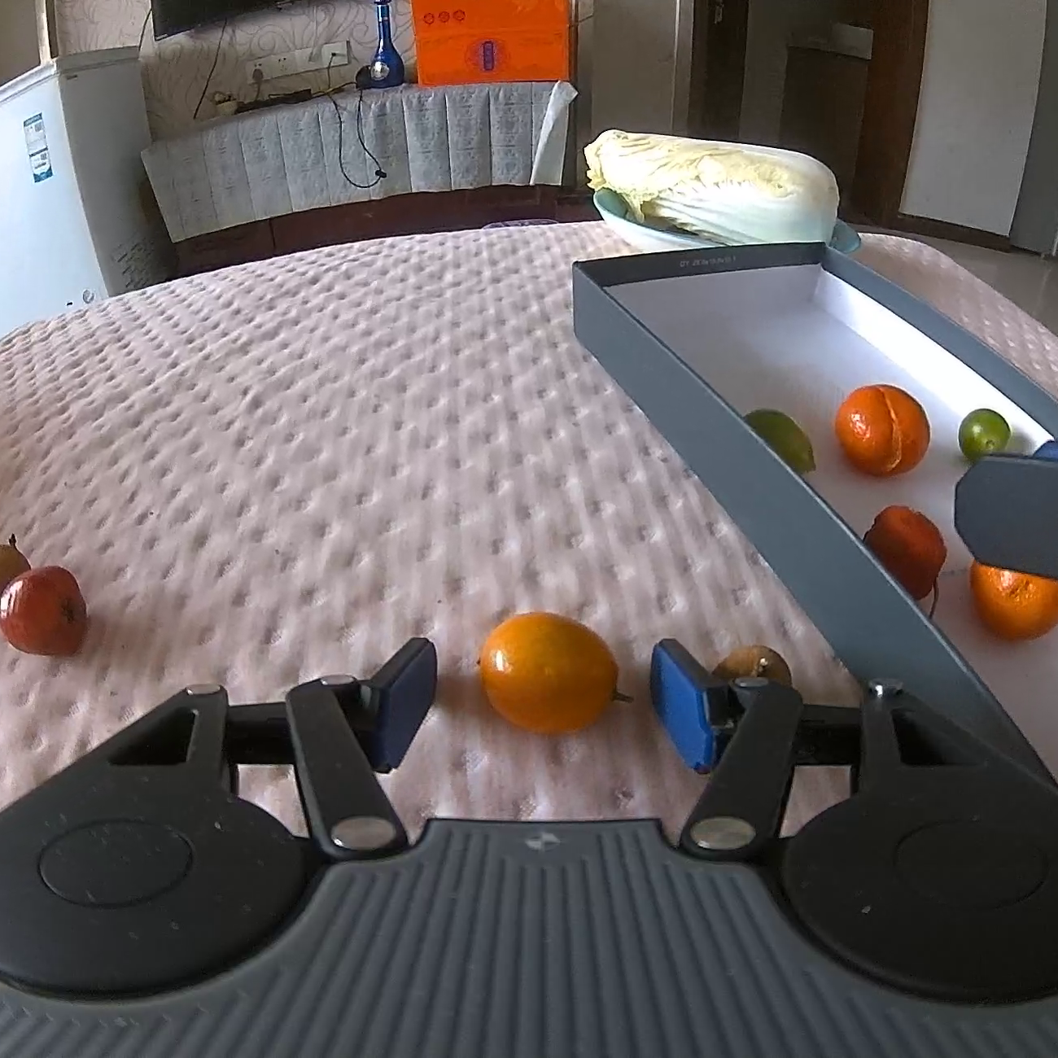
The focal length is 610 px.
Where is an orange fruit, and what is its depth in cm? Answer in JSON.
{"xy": [548, 673], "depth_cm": 14.3}
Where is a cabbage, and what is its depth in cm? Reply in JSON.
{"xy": [709, 188], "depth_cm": 37.2}
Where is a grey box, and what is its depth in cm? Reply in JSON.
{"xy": [718, 424], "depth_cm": 20.1}
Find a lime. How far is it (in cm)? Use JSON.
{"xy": [984, 430], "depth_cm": 21.8}
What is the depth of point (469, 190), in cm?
150.9
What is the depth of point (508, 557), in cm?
20.3
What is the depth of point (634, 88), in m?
1.653
